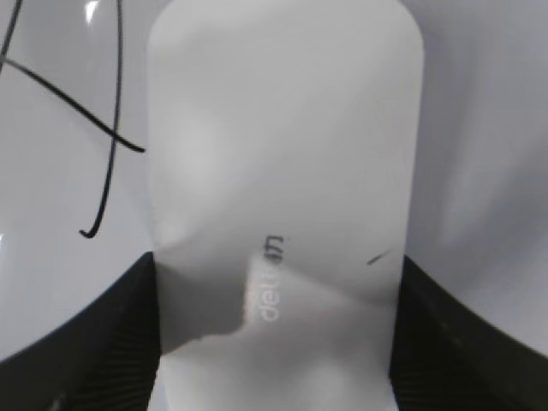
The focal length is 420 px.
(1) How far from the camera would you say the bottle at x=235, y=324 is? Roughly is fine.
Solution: I can't spot any bottle.
